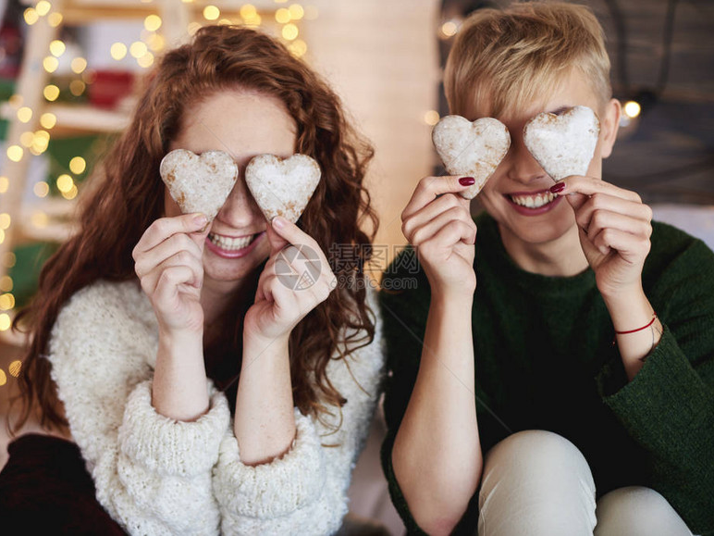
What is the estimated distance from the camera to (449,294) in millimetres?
966

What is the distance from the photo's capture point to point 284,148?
1.01 meters

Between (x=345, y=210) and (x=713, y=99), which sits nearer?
(x=345, y=210)

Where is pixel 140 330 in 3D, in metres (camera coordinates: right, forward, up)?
(-0.36, 1.09, -0.10)

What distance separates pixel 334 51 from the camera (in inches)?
100

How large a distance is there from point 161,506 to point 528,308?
2.16ft

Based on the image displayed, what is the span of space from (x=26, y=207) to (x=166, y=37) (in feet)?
2.38

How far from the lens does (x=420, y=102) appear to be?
255 centimetres

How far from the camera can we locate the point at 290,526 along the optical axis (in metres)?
0.96

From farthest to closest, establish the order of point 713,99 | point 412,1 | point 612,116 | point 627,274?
point 412,1 > point 713,99 > point 612,116 > point 627,274

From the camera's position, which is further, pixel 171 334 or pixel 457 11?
pixel 457 11

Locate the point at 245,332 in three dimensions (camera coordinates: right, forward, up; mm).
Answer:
(-162, 964, -94)

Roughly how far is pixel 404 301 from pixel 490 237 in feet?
0.69

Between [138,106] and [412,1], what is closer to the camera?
[138,106]

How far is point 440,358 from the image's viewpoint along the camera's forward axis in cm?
97

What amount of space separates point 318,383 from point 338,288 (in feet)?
0.52

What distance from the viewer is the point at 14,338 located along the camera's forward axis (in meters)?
2.04

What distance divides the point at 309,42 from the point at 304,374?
179 cm

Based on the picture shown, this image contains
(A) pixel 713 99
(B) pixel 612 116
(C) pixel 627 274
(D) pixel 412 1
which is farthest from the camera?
(D) pixel 412 1

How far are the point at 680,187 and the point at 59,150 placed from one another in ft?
8.61

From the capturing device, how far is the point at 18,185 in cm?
210

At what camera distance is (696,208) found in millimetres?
1762

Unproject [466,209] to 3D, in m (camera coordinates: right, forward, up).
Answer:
(0.16, 0.96, 0.08)
